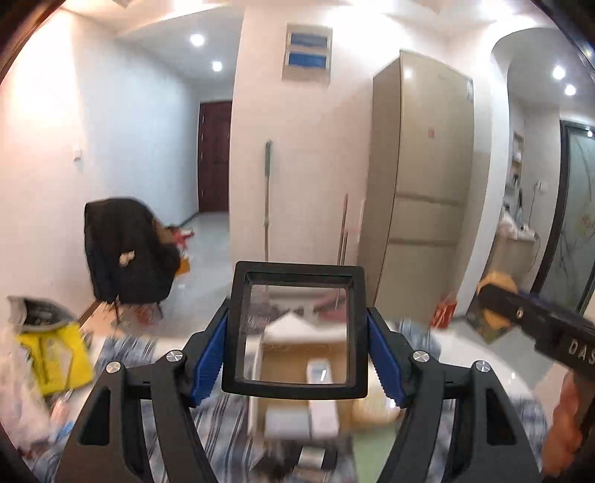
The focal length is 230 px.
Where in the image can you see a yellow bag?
[56, 357]

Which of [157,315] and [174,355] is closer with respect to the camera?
[174,355]

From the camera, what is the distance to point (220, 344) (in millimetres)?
95

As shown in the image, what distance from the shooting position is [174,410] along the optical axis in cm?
4.9

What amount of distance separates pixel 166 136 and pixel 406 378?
11.359ft

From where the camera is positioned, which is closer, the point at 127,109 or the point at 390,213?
the point at 390,213

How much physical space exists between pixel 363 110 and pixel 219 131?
10.371 ft

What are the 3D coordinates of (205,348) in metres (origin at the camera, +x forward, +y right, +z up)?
(0.080, -0.037, -0.039)

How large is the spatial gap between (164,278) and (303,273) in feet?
4.584

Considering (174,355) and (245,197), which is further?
(245,197)

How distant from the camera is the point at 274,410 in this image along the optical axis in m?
0.280

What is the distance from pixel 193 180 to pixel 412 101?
12.586 feet

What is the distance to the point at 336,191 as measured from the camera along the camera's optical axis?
60.25 inches

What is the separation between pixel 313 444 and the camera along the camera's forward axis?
0.795 feet

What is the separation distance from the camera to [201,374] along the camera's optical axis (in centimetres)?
7.0

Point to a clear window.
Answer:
(298,331)

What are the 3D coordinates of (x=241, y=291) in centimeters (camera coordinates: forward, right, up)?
(11.3, -2.9, -2.1)

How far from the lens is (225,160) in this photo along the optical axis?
12.374 ft

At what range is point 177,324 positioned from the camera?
142.6cm
